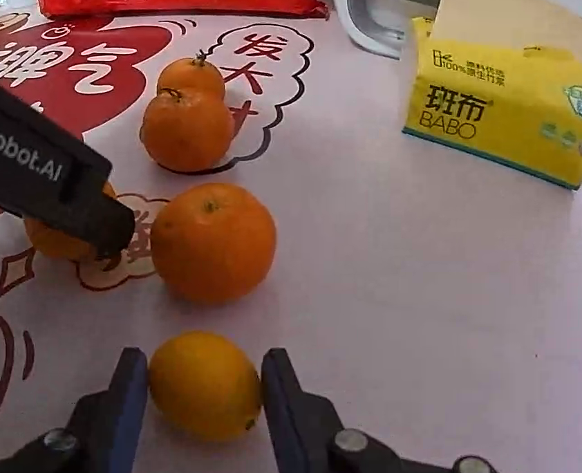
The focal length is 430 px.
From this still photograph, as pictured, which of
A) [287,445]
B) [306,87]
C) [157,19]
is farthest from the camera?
[157,19]

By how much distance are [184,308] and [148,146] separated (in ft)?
0.280

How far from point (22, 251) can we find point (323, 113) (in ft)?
0.616

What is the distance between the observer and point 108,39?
0.318m

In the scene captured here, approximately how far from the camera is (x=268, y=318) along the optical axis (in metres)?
0.157

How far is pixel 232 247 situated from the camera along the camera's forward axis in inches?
5.43

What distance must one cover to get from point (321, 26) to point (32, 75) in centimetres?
25.9

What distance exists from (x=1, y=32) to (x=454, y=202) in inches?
18.06

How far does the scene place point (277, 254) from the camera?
0.178m

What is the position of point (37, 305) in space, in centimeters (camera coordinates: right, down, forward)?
(-10.0, 2.8, 14.5)

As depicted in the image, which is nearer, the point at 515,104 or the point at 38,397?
the point at 38,397

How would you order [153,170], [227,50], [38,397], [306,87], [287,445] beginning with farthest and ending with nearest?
[227,50]
[306,87]
[153,170]
[38,397]
[287,445]

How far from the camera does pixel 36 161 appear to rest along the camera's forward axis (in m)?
0.076

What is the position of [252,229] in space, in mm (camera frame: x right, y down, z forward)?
(-13, -2, 142)

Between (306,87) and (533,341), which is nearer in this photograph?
(533,341)

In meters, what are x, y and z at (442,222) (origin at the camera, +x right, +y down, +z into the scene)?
(0.077, -0.007, 0.204)

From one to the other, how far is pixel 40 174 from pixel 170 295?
88 millimetres

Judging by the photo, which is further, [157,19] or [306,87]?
[157,19]

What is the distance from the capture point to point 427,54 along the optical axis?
0.223 meters

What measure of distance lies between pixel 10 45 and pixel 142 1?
0.139 m

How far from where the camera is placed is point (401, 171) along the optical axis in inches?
8.89

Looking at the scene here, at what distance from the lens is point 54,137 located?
0.077 metres

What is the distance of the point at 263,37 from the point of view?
331mm
